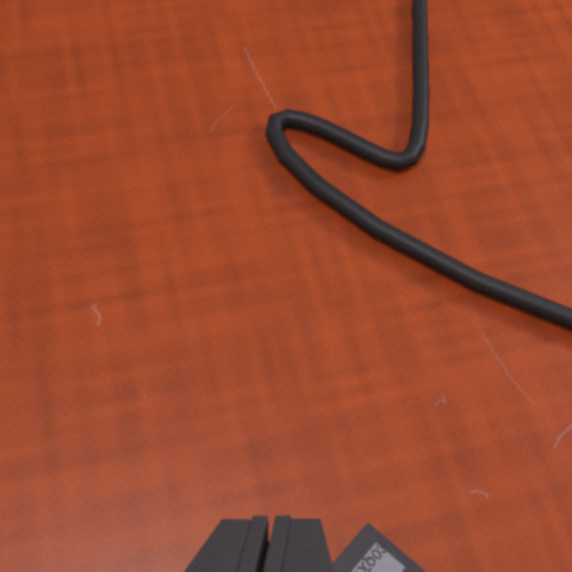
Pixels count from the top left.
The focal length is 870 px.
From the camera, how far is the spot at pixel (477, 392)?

Around 7.9 inches.

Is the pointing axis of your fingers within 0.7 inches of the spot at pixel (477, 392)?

Nope.

